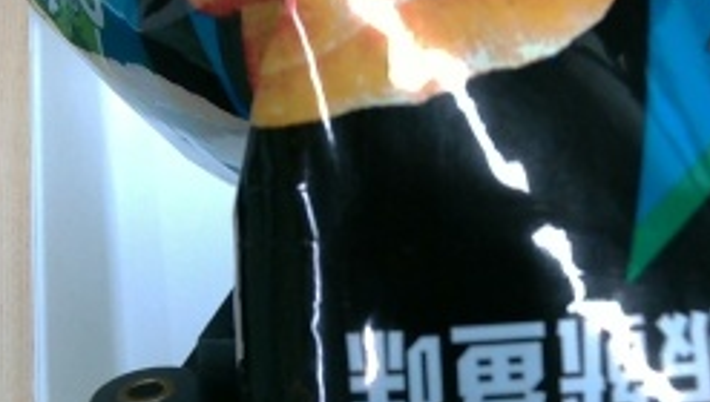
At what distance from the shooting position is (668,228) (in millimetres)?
57

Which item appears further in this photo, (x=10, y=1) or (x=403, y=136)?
(x=10, y=1)

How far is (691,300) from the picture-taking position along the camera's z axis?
0.056 metres

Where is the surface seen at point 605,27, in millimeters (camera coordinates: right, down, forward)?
(23, -16, 56)

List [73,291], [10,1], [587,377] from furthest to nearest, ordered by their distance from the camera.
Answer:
[10,1], [73,291], [587,377]

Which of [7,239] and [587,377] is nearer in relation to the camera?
[587,377]

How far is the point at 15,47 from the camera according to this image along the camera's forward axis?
283 millimetres

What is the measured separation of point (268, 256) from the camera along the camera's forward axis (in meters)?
0.062

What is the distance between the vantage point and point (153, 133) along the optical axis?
10.75 inches

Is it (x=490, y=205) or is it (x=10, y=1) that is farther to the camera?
(x=10, y=1)

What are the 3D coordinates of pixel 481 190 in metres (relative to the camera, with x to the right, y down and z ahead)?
(0.012, -0.001, 0.058)

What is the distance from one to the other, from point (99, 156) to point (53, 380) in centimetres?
9.1

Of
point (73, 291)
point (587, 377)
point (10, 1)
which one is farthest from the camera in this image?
point (10, 1)

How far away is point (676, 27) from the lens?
0.184 feet

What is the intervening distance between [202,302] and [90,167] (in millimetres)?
69

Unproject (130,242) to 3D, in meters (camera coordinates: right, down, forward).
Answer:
(-0.085, 0.017, 0.253)

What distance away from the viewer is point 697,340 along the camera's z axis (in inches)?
2.20

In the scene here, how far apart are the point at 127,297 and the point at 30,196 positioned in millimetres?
56

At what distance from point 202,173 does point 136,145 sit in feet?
0.095

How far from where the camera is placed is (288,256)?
6.1 centimetres

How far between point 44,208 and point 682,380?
0.225 metres

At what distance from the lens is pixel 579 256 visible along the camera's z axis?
57 millimetres

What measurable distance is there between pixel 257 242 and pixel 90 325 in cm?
19.5
